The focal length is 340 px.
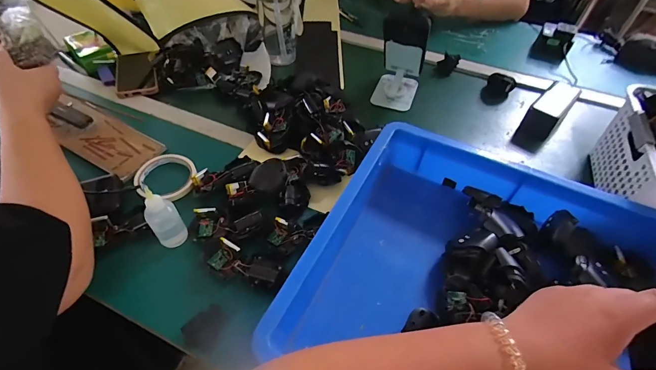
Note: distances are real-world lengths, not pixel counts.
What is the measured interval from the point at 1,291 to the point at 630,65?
4.436ft

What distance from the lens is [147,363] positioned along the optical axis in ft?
1.71

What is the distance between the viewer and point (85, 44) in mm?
734

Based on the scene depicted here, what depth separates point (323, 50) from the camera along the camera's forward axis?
815mm

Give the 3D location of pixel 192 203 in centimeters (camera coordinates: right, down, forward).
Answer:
(-19.9, 2.7, 49.1)

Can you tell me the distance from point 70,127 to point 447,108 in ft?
2.41

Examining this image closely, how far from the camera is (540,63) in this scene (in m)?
0.83

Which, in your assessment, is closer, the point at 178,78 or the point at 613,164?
the point at 613,164

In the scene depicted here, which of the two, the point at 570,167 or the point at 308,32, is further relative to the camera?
the point at 308,32

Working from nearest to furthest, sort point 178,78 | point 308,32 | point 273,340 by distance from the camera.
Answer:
point 273,340 → point 178,78 → point 308,32

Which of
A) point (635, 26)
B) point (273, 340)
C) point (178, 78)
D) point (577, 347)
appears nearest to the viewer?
point (577, 347)

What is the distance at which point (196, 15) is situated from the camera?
2.527 feet

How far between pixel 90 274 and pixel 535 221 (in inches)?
23.14

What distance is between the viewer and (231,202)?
0.48 m

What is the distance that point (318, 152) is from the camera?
0.56 m

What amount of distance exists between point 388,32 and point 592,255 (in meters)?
0.47

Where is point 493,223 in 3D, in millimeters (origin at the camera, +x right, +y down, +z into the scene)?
(214, 49, 442)

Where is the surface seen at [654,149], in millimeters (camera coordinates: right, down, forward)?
(413, -45, 439)

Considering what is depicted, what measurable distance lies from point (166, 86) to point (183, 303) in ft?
1.57

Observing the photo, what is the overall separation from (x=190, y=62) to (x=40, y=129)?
0.34 metres

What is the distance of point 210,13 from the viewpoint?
0.77 m

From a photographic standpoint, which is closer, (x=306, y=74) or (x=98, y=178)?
(x=98, y=178)

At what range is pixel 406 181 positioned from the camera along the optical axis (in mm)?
538
